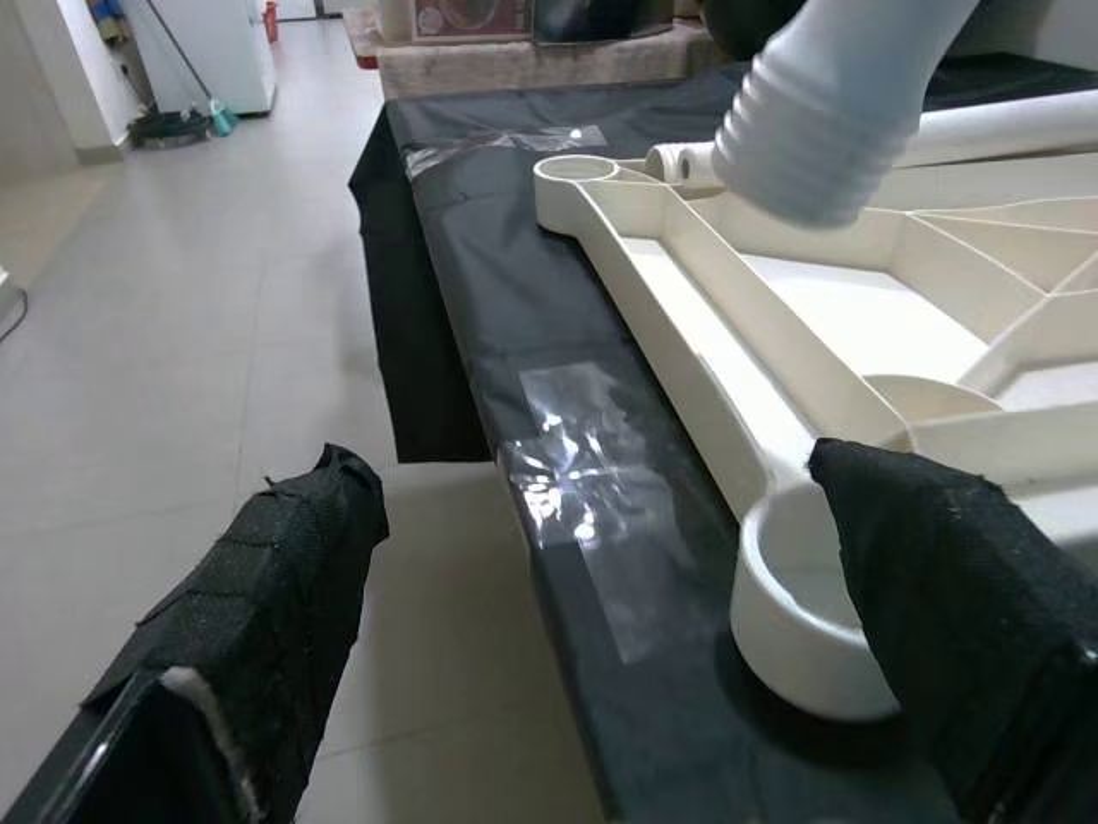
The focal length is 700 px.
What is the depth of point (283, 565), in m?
0.074
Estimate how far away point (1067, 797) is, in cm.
6.2
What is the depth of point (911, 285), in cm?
37.8
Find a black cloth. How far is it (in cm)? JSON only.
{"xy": [978, 613], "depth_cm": 6.9}
